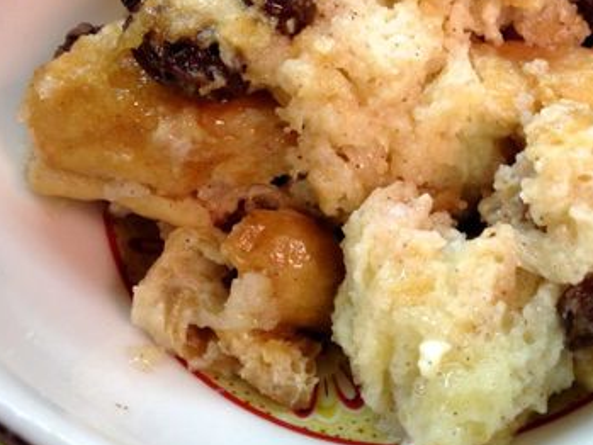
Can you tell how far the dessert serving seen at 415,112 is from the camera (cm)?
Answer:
21.2 centimetres
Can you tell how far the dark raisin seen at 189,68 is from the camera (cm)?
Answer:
20.9 centimetres
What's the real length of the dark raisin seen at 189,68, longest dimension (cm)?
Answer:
1.5 centimetres
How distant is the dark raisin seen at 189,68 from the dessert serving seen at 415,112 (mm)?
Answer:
30 millimetres
